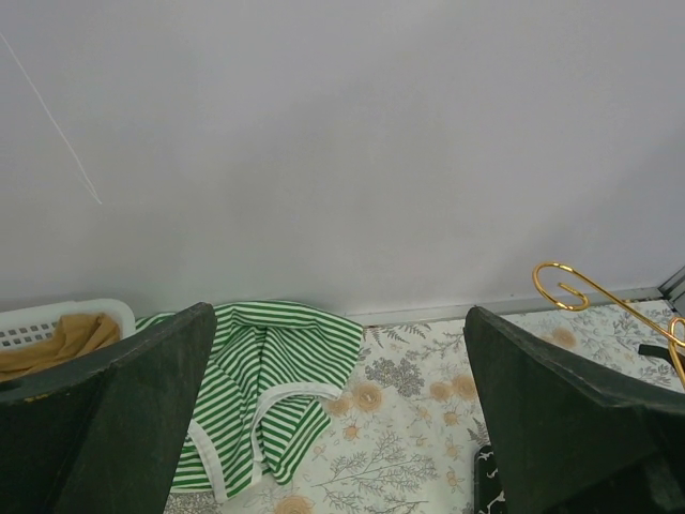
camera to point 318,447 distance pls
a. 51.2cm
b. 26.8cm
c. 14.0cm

a

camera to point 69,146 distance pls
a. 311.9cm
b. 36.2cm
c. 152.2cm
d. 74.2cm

b

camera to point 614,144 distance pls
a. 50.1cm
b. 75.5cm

a

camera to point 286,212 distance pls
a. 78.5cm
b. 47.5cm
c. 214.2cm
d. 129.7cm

b

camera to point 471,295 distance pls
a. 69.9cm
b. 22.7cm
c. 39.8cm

a

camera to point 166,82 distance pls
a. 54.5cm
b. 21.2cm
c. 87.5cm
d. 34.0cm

d

